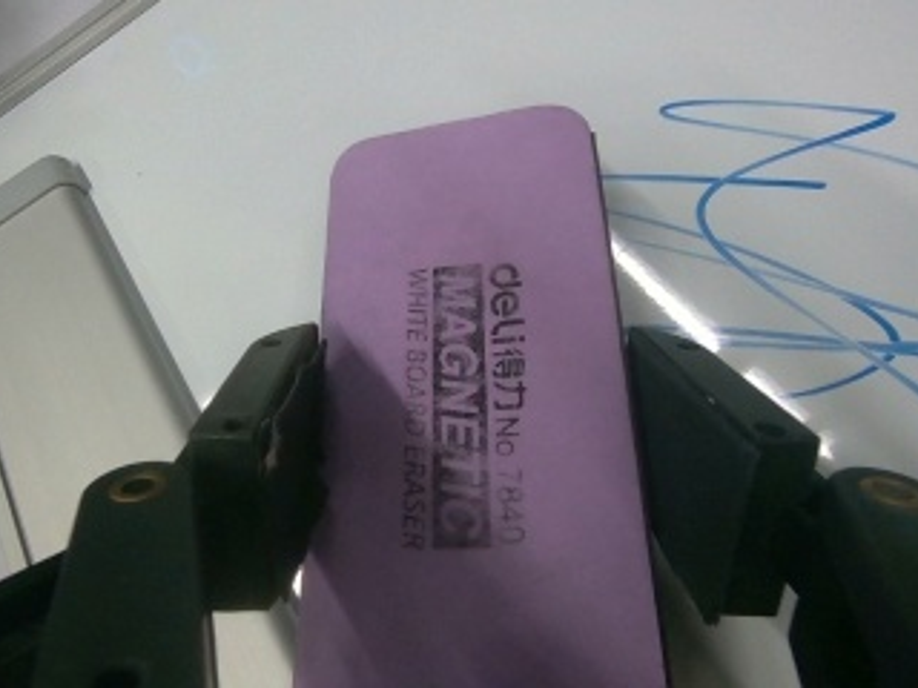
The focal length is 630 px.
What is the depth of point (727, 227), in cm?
12.7
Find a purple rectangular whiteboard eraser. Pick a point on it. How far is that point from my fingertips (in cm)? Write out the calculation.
Where the fingertips would meet: at (458, 380), depth ≈ 11.2 cm
Purple rectangular whiteboard eraser: at (480, 566), depth ≈ 7.8 cm
Forward = object depth − fingertip depth = 7.8 − 11.2 = -3.4 cm
Right of the fingertips ≈ 0.0 cm
Down from the fingertips ≈ 2.1 cm
Straight-line distance = √(forward² + right² + down²) = √((-3.4)² + 0.0² + 2.1²) = 4.0 cm
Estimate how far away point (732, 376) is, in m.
0.077
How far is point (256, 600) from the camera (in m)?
0.074
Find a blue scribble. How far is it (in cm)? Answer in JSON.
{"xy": [695, 113], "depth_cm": 13.9}
